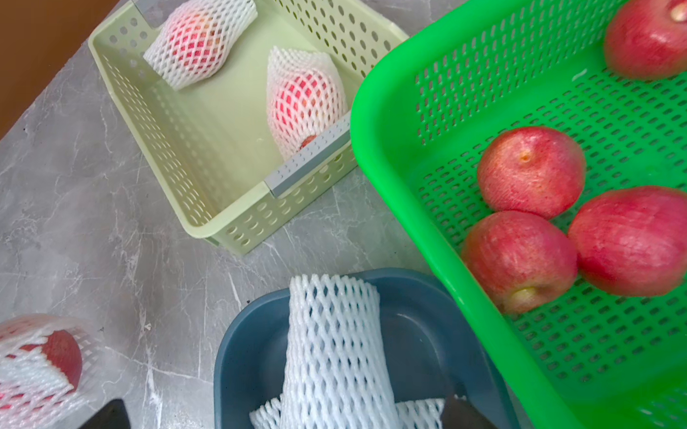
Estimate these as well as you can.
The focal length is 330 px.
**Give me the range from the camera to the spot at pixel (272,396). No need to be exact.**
Roughly 10 in from the viewpoint.

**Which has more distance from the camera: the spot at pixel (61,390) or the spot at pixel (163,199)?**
The spot at pixel (163,199) is further.

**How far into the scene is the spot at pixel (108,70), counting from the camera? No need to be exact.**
Maybe 12 in.

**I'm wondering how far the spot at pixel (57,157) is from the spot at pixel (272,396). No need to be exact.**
About 16 in apart.

